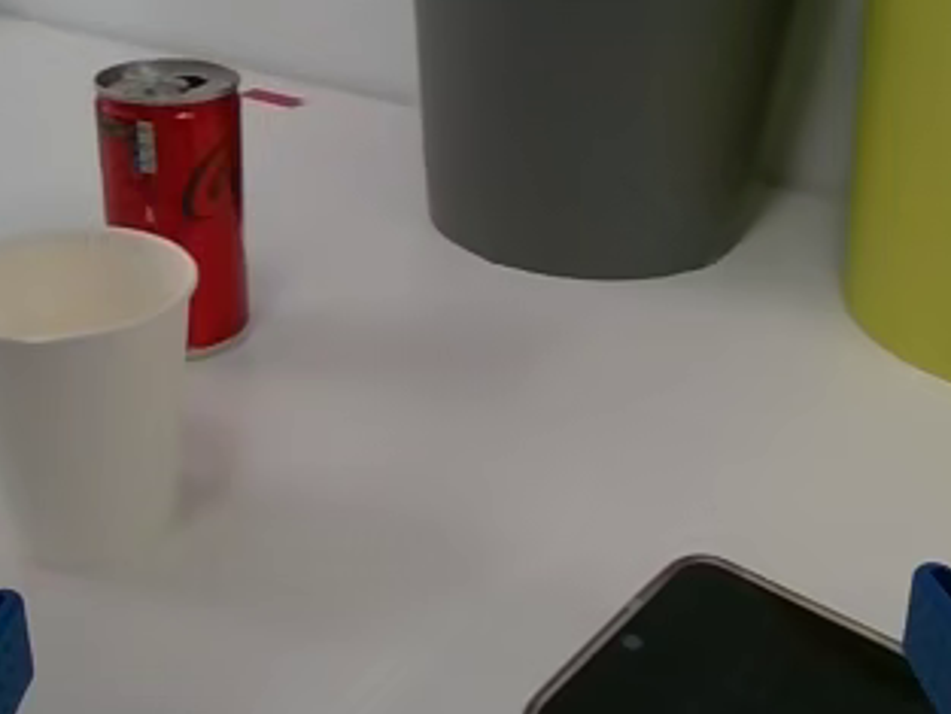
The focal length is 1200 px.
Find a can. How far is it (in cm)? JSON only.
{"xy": [168, 147], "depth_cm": 41.5}
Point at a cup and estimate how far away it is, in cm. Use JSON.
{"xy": [77, 375], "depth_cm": 30.7}
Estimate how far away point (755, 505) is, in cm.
38.8
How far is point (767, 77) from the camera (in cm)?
53.4
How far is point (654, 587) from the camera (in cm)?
29.0
